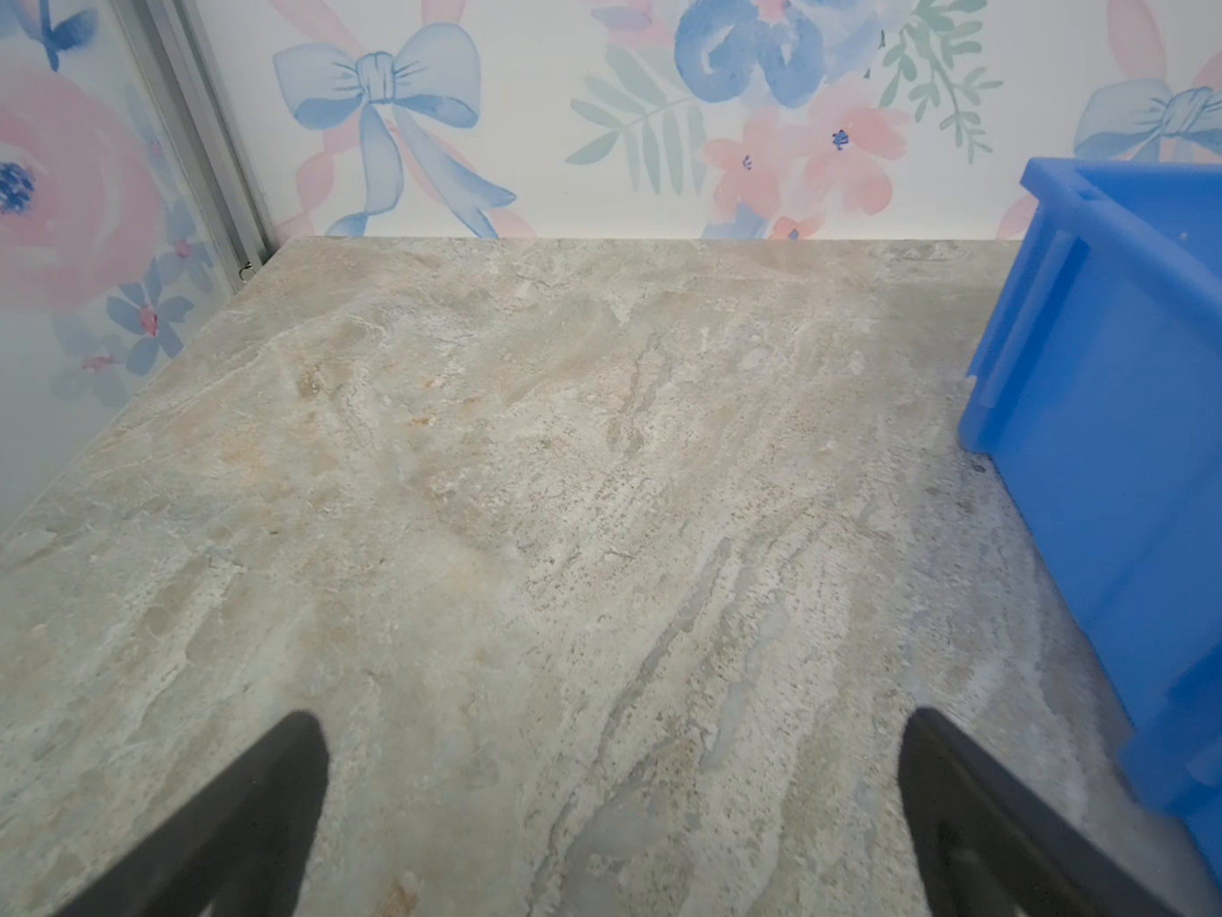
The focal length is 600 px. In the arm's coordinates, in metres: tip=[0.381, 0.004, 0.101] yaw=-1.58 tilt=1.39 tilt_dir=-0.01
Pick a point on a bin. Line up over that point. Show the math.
Bin: pixel (1218, 414)
Spot straight below the gripper: below the image
Gap right in the image ~ 0.151 m
Gap up in the image ~ 0.068 m
Image right, in the arm's axes = (cos(yaw), sin(yaw)) = (cos(-1.58), sin(-1.58)) = (-0.009, -1.000)
Image up, in the arm's axes = (-sin(yaw), cos(yaw)) = (1.000, -0.009)
Move = gap right * image right + gap up * image up = 0.151 * (-0.009, -1.000) + 0.068 * (1.000, -0.009) = (0.067, -0.152) m
Goal = tip + move = (0.381, 0.004) + (0.067, -0.152) = (0.448, -0.148) m
Distance to move = sqrt(0.067**2 + (-0.152)**2) = 0.166 m
Lined up to begin with (within 0.02 m)? 0.166 >= 0.02, so no
